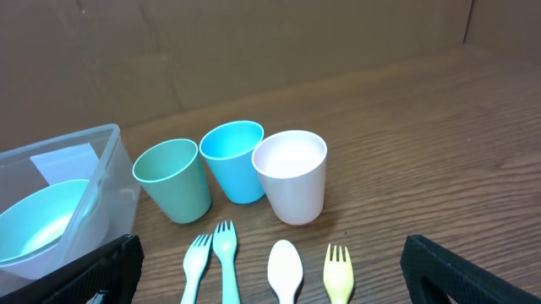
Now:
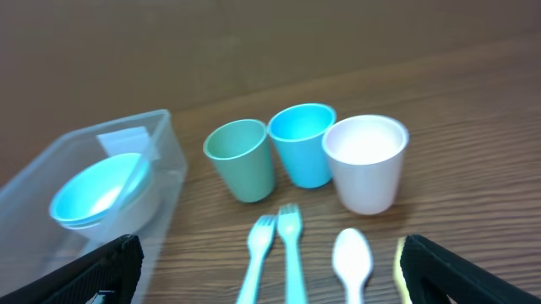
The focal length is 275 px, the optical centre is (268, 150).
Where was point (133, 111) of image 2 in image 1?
[55, 133]
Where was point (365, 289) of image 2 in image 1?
[297, 297]
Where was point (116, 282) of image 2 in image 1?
on the gripper
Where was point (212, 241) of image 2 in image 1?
[145, 268]
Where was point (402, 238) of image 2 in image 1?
[330, 244]
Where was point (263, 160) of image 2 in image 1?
[196, 179]
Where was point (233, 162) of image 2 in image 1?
[164, 184]
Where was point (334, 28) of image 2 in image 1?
[265, 47]
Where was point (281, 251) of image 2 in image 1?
[217, 270]
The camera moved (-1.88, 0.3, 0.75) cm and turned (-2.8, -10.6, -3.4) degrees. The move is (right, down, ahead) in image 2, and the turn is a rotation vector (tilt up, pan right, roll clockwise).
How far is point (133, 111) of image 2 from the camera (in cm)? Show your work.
Match in image 1: (55, 133)
Lens distortion: small
Without the rotation = (55, 133) rotated by (2.8, 10.6, 3.4) degrees = (128, 112)
Shift in x = 128 − 133 = -5 px, too small to triangulate
Estimated depth ≈ 65.6 cm
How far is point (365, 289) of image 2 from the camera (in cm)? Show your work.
Match in image 1: (297, 297)
Lens distortion: small
Without the rotation = (297, 297) rotated by (2.8, 10.6, 3.4) degrees = (340, 288)
Shift in x = 340 − 365 = -25 px
Pixels from centre = 340 − 268 = 72 px
Depth = (focal length × move right − pixels from centre × move ahead) ÷ shift = (275 × (-1.88) − 72 × 0.75) ÷ (-25) = (-517 − 54) ÷ (-25) = -571 ÷ (-25) = 22.8 cm
